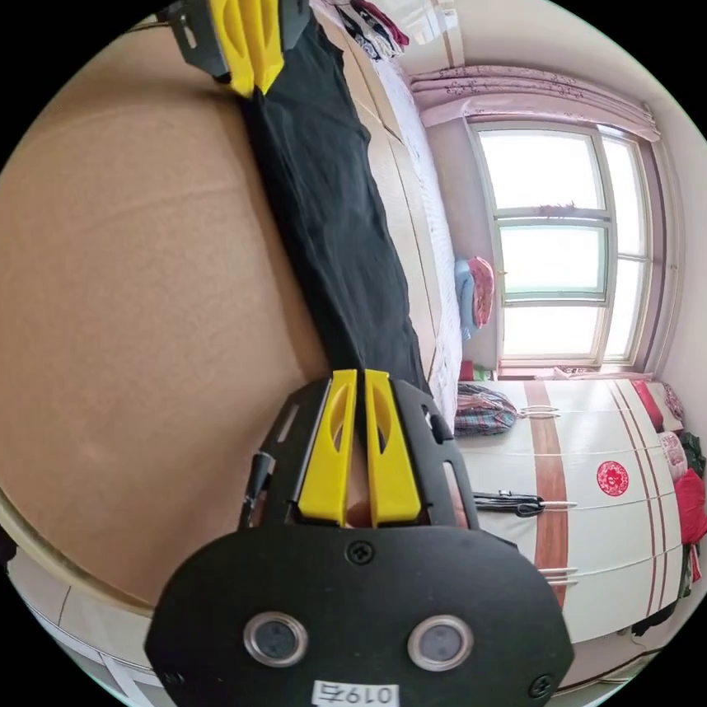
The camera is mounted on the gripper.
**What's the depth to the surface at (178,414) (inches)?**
About 4.3 in.

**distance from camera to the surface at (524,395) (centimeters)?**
Its depth is about 261.7 cm.

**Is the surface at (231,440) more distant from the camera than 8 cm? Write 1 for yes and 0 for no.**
1

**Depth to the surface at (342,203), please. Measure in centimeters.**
The camera is 25.0 cm from the surface at (342,203).

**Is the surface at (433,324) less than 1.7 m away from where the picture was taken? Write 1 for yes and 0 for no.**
1

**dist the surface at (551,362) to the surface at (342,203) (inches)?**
Roughly 169.5 in.

